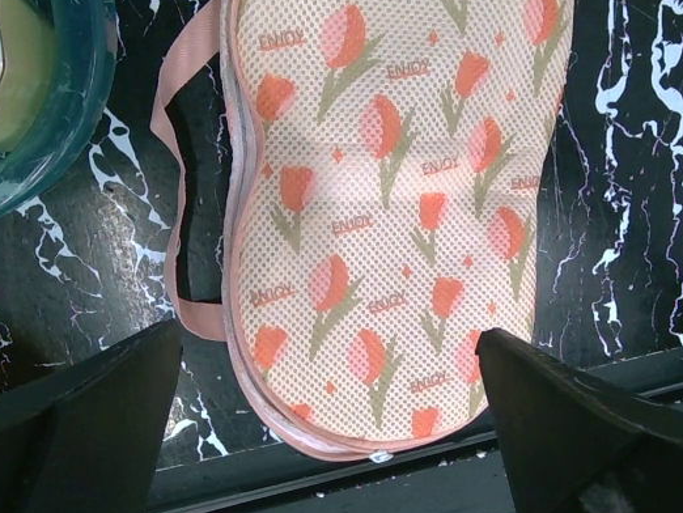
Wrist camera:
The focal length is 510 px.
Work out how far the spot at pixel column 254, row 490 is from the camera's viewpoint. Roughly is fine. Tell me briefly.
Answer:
Maybe 0.32 m.
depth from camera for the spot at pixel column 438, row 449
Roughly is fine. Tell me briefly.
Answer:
Maybe 0.34 m.
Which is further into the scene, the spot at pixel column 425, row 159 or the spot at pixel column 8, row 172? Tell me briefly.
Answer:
The spot at pixel column 425, row 159 is further.
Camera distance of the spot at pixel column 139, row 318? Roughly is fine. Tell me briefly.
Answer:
0.29 m, roughly.
